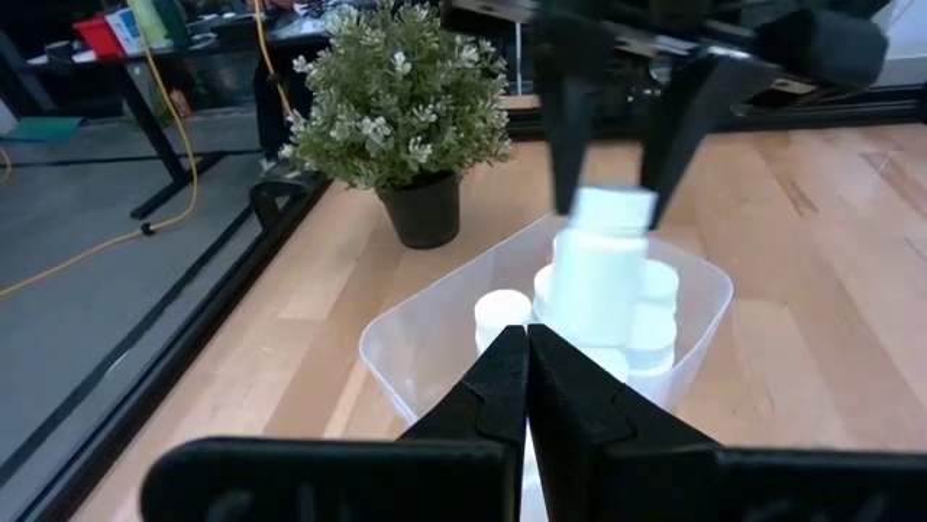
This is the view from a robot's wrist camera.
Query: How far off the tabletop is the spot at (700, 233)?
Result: 0.00m.
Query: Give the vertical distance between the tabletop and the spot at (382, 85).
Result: 0.17m.
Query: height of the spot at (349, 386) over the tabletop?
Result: 0.00m.
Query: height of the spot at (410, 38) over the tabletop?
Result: 0.19m.
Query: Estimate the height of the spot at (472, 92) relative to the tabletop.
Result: 0.15m.
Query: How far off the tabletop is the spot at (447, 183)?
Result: 0.07m.
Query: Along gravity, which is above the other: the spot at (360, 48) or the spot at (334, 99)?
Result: The spot at (360, 48).
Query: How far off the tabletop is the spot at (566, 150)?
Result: 0.18m.
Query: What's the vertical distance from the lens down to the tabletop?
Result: 0.27m.
